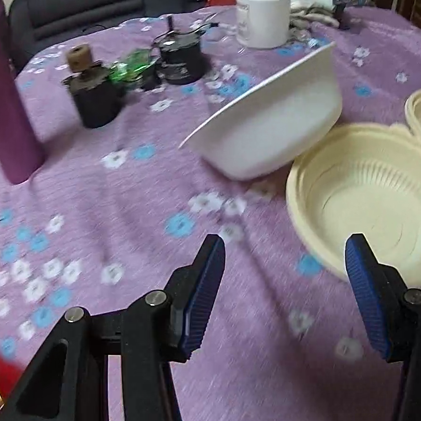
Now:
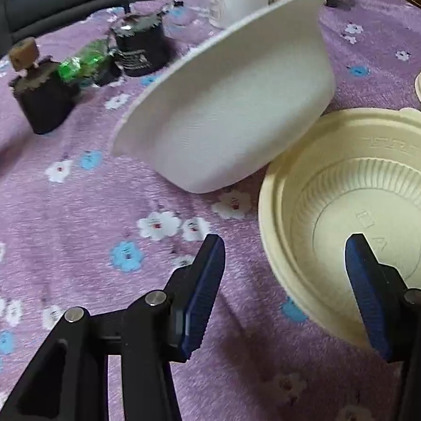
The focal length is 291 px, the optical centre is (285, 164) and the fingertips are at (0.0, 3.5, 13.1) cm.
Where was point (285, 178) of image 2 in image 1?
[304, 171]
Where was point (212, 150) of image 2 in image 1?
[253, 152]
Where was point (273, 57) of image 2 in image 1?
[303, 89]
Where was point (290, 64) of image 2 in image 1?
[313, 92]
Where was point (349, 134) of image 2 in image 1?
[352, 142]
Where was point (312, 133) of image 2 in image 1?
[324, 140]
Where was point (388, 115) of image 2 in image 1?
[382, 129]
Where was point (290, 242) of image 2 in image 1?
[308, 216]
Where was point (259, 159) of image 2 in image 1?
[286, 159]
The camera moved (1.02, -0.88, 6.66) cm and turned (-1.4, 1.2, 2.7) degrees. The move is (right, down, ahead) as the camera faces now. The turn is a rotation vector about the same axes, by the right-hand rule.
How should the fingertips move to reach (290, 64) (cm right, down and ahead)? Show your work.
Match in image 1: (313, 92)
Lens distortion: too large to triangulate
Depth by eye ~ 11.9 cm
Right of the camera ~ 0.2 cm
Down from the camera ~ -4.3 cm
From the fingertips = (right, down, depth) - fingertips = (0.2, -4.3, 11.9) - (0.0, 3.5, 13.1) = (0.2, -7.8, -1.2) cm
Is that point where the fingertips would close? no
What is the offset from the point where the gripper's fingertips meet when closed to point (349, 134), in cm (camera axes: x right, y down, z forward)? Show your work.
Match in image 1: (352, 142)
Lens distortion: small
Without the rotation = (352, 142) rotated by (1.4, -1.2, -2.7) degrees = (344, 132)
Disparity in x = 344 - 349 = -5 px, too small to triangulate
Depth by eye ~ 17.9 cm
Right of the camera = (x - centre x) * depth / focal length = (349 - 285) * 17.9 / 291 = 3.9 cm
Down from the camera = (y - centre y) * depth / focal length = (134 - 164) * 17.9 / 291 = -1.8 cm
From the fingertips = (right, down, depth) - fingertips = (3.9, -1.8, 17.9) - (0.0, 3.5, 13.1) = (3.9, -5.3, 4.8) cm
Is that point where the fingertips would close? no
